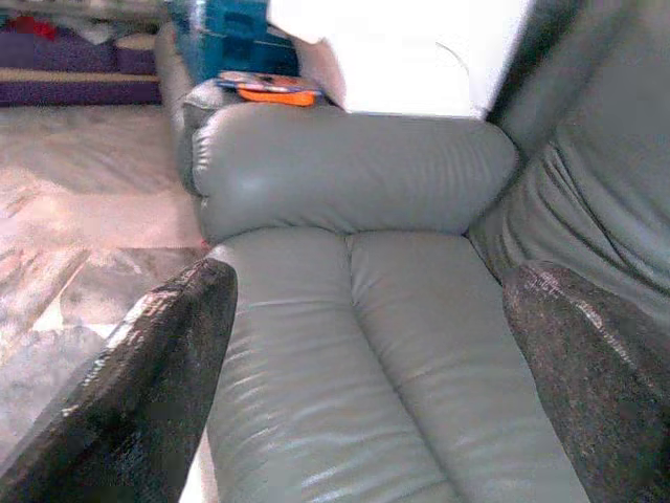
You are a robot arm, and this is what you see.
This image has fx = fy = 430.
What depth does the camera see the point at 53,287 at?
108.6 cm
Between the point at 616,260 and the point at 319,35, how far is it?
57.7 cm
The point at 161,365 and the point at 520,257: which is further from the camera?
the point at 520,257
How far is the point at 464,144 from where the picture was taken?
82.4 cm
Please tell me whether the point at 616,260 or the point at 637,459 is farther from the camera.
the point at 616,260
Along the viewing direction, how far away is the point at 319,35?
70.8 cm
